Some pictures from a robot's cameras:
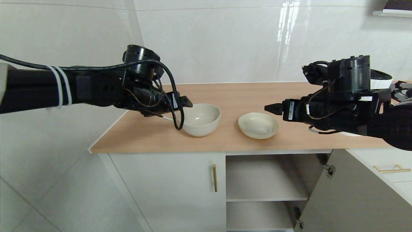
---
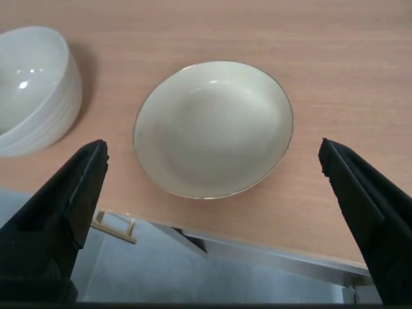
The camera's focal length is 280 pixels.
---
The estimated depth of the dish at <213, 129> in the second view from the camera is 10.8 inches.
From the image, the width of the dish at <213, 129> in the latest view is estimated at 5.6 inches.
